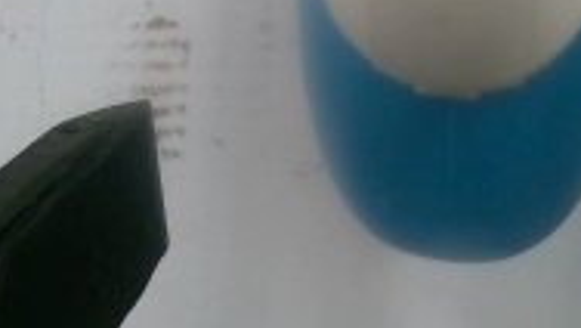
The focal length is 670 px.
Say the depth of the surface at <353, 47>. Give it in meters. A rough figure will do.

0.09

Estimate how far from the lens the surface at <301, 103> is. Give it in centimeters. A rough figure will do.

34

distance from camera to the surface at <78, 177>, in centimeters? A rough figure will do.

8

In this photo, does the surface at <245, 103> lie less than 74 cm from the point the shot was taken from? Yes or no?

yes

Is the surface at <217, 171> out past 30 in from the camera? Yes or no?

no

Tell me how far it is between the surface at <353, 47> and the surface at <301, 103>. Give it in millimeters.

256

